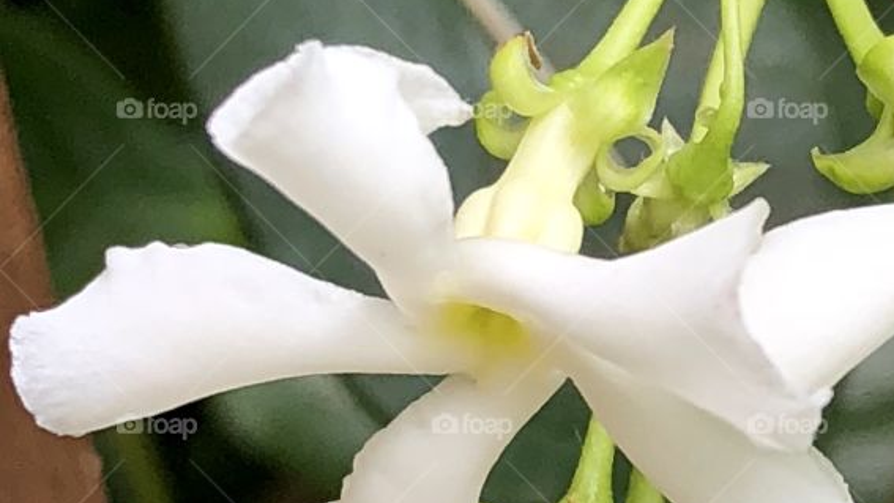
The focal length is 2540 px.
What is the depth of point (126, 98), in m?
0.111
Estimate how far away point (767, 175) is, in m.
0.107
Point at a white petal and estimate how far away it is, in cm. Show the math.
Pixel: (197, 335)
Endpoints: (11, 353), (453, 350)
Apparent size = √((453 - 11)² + (353 - 350)²) = 442 px
Real size ≈ 1.2 cm
Distance = focal length · real size / apparent size = 2540 · 1.2 / 442 = 6.9 cm
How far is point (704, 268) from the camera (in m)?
0.064
